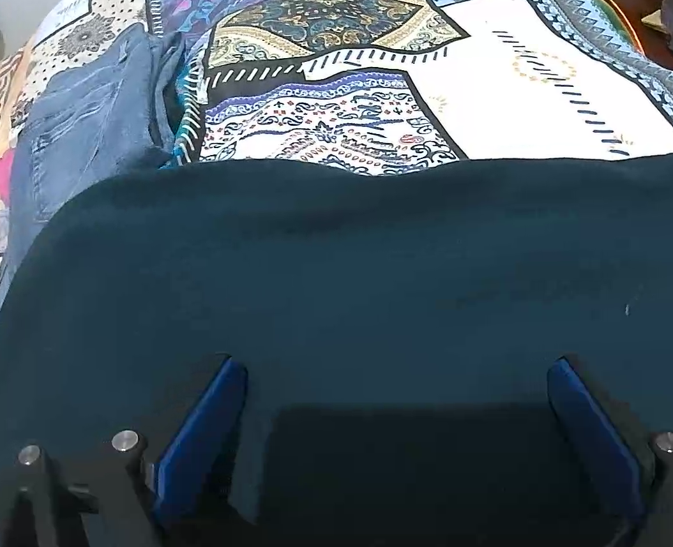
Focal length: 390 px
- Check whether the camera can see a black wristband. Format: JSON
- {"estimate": false}
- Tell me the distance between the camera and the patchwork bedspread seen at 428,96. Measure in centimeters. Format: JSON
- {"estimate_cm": 27.3}
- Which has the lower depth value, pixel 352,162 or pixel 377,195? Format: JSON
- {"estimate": "pixel 377,195"}
